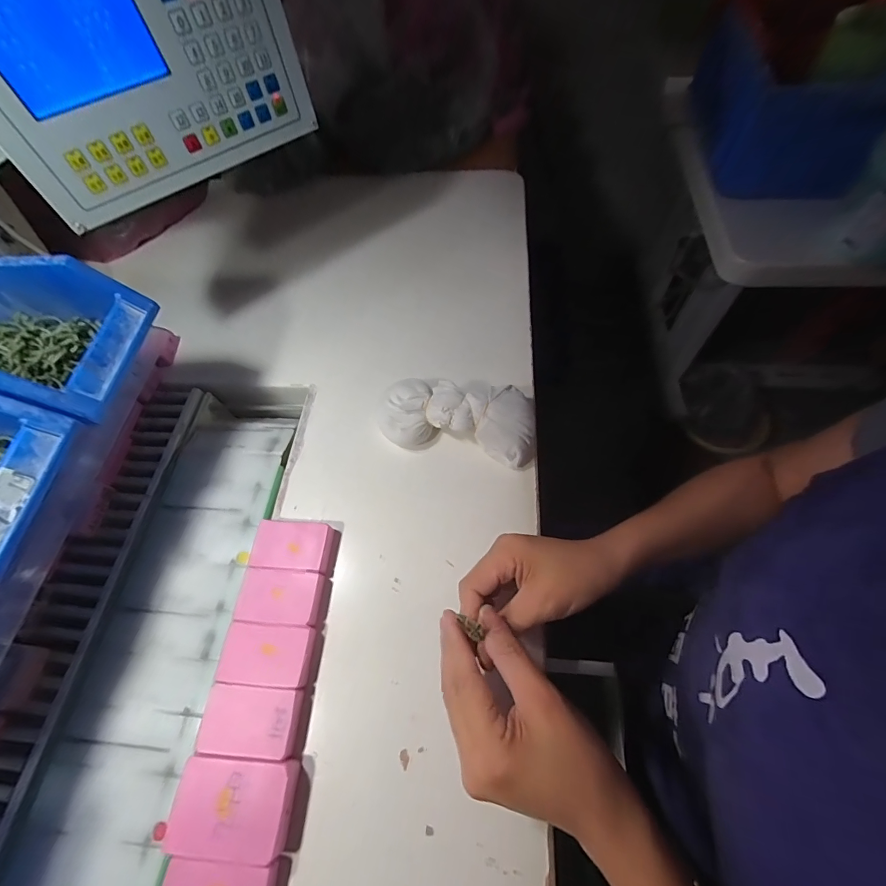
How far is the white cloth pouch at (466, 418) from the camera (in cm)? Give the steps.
Edges: (381, 402), (535, 432)
Real size ≈ 16.2 cm
Size in pixels = √((535 - 381)² + (432 - 402)²) = 157 px
Focal length ≈ 400 px
Depth = focal length × real size / size in pixels = 400 × 16.2 / 157 = 41.3 cm
